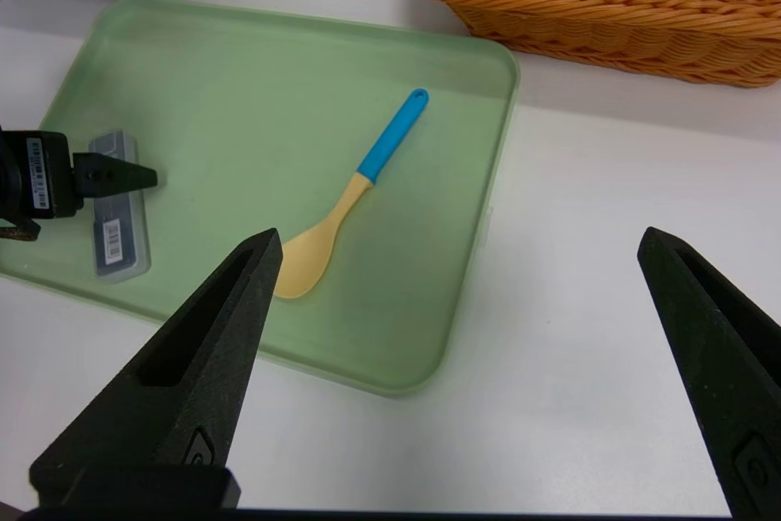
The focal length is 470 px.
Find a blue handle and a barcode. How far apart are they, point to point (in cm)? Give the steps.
Blue handle: pixel (406, 116), depth: about 33.6 cm
Barcode: pixel (111, 226), depth: about 35.1 cm
Offset across the image: about 23.6 cm
Depth offset = 35.1 - 33.6 = 1.5 cm
Distance = sqrt(offset across the image^2 + depth offset^2) = sqrt(23.6^2 + 1.5^2) = 23.6 cm
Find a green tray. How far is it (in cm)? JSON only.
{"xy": [255, 96], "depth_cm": 38.3}
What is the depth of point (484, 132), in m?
0.344
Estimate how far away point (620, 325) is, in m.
0.294
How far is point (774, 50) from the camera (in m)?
0.265
